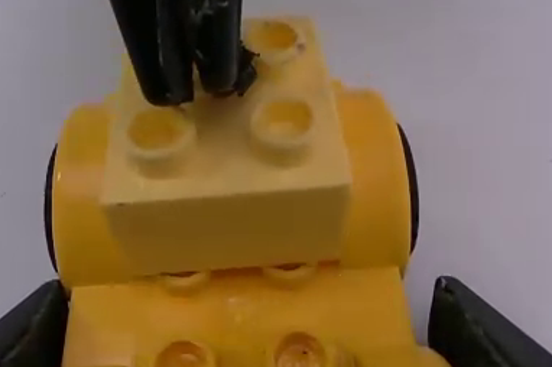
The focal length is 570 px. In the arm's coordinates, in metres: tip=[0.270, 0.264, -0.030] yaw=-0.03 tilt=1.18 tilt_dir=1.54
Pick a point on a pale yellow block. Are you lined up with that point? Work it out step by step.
Pale yellow block: pixel (227, 187)
Spot straight below the gripper: (254, 314)
Gap right in the picture ≈ -0.003 m
Gap up in the picture ≈ 0.004 m
Picture right, in the arm's axes = (cos(yaw), sin(yaw)) = (cos(-0.03), sin(-0.03)) = (1.000, -0.030)
Picture up, in the arm's axes = (-sin(yaw), cos(yaw)) = (0.030, 1.000)
Move = gap right × picture right + gap up × picture up = -0.003 × (1.000, -0.030) + 0.004 × (0.030, 1.000) = (-0.003, 0.004) m
New position = tip + move = (0.270, 0.264) + (-0.003, 0.004) = (0.267, 0.268) m
Distance to move = √((-0.003)² + 0.004²) = 0.005 m
Lined up (within 0.02 m)? 0.005 < 0.02, so yes
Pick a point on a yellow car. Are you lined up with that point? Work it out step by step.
Yellow car: pixel (233, 308)
Spot straight below the gripper: (254, 314)
Gap right in the picture ≈ -0.004 m
Gap up in the picture ≈ -0.003 m
Picture right, in the arm's axes = (cos(yaw), sin(yaw)) = (cos(-0.03), sin(-0.03)) = (1.000, -0.030)
Picture up, in the arm's axes = (-sin(yaw), cos(yaw)) = (0.030, 1.000)
Move = gap right × picture right + gap up × picture up = -0.004 × (1.000, -0.030) + (-0.003) × (0.030, 1.000) = (-0.004, -0.003) m
New position = tip + move = (0.270, 0.264) + (-0.004, -0.003) = (0.266, 0.261) m
Distance to move = √((-0.004)² + (-0.003)²) = 0.005 m
Lined up (within 0.02 m)? 0.005 < 0.02, so yes
